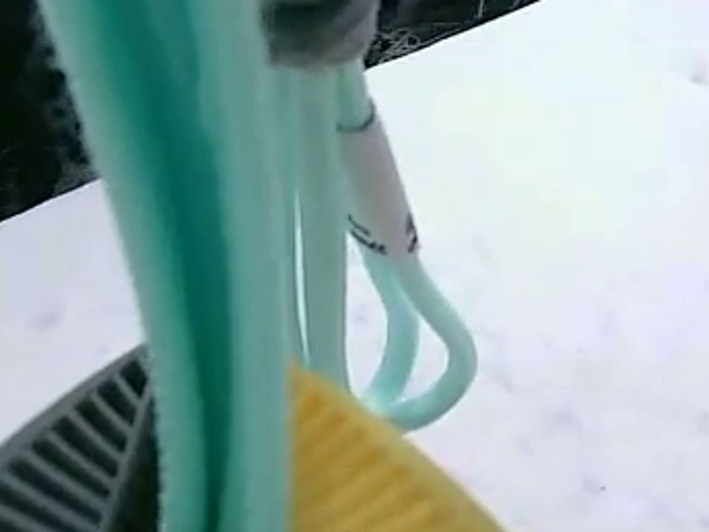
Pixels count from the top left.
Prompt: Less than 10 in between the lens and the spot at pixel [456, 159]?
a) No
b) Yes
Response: a) No

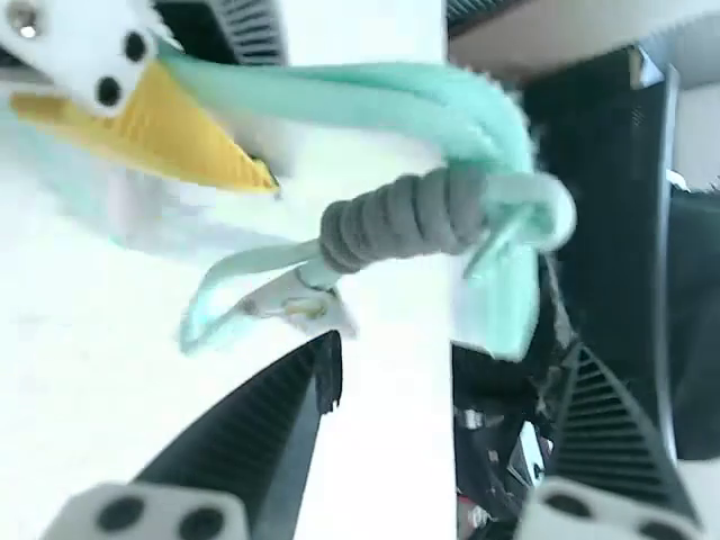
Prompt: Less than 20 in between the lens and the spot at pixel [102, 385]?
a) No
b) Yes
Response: b) Yes

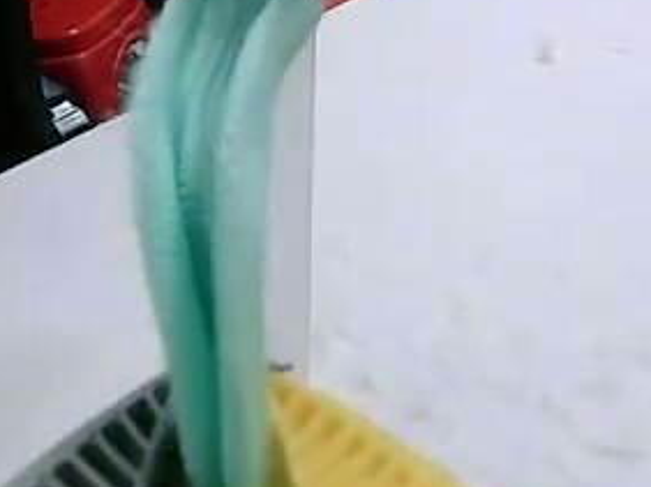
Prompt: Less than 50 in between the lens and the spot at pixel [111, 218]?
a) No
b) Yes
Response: b) Yes

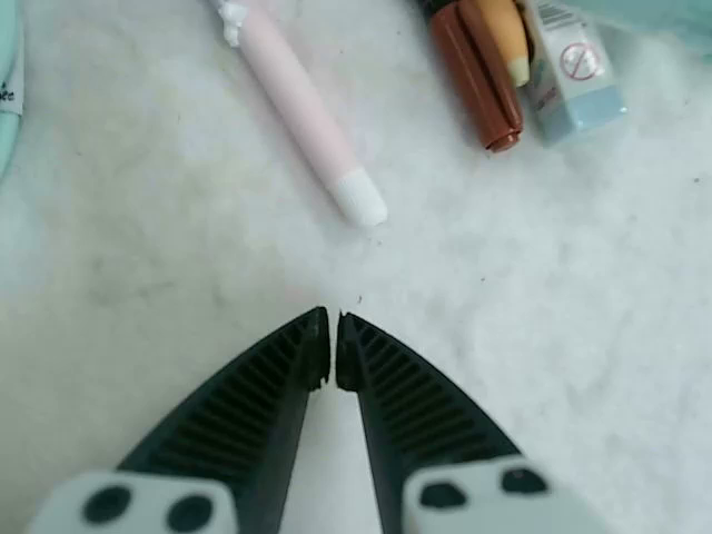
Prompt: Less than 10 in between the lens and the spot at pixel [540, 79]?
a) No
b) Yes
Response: b) Yes

